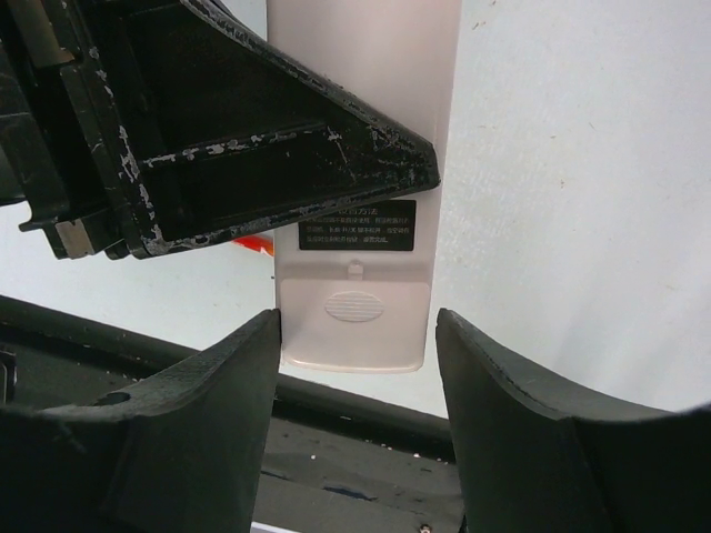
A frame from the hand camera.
Operator: Can you tell me which is farther away, the surface at (21, 313) or the surface at (49, 197)?
Robot: surface at (21, 313)
Operator: Compare the depth of the surface at (243, 261) and the surface at (338, 103). Which is farther?
Robot: surface at (243, 261)
Operator: does the surface at (94, 98) sit further than 7 centimeters away from the lens
Robot: Yes
Operator: Is the separation between the surface at (404, 62) and the camera under 20 centimeters?
Robot: Yes
Operator: Need depth of the surface at (347, 438) from the camera. I need it in cm.
Robot: 37.8
Operator: Measure the straight-line distance from the surface at (347, 438) to the surface at (21, 313). I need it in cm.
Robot: 28.7
